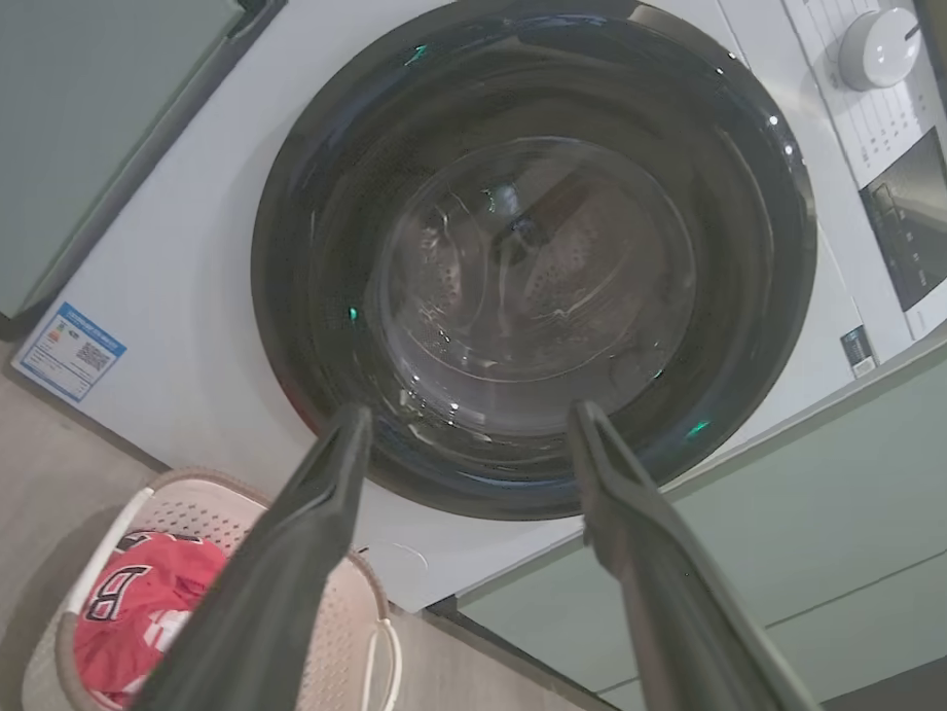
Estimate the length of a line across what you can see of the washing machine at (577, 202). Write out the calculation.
Real size ≈ 87.9 cm
Endpoints: (104, 425), (922, 40)
Size in the image = √((922 − 104)² + (425 − 40)²) = 904 px
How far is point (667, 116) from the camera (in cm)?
37.3
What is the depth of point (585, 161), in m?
0.415
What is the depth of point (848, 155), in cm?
44.7
